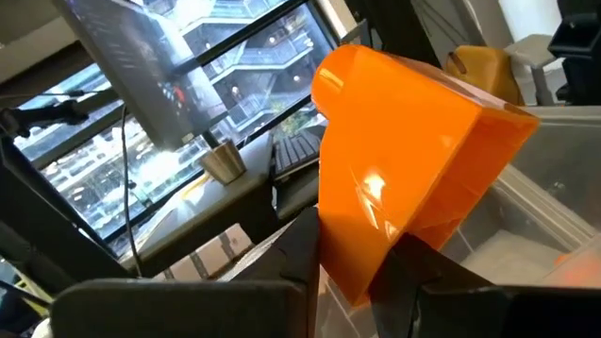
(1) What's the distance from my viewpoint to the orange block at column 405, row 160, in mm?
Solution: It's 72mm away.
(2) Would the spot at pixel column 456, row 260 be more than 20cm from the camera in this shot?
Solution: yep
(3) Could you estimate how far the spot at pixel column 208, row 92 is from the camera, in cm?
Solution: About 102.2cm from the camera.
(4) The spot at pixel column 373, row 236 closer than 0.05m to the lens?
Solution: nope
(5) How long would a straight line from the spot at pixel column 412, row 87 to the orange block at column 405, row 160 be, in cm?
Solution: Best guess: 1.7cm.
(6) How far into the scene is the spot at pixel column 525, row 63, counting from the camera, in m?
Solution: Approximately 0.855m.
